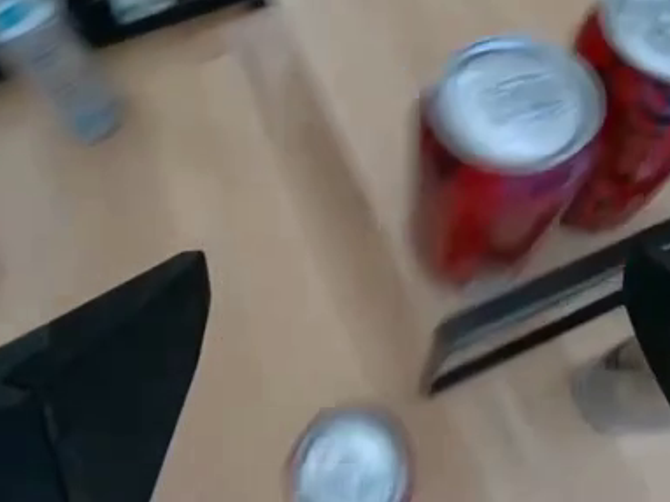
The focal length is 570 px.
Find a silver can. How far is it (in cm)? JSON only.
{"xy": [349, 462], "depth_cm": 27.2}
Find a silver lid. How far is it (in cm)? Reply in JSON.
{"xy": [516, 104], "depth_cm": 18.8}
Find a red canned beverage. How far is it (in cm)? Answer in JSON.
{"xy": [669, 39], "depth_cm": 19.6}
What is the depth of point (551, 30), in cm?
35.4
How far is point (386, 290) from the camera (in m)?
0.435
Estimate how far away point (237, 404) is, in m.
0.401
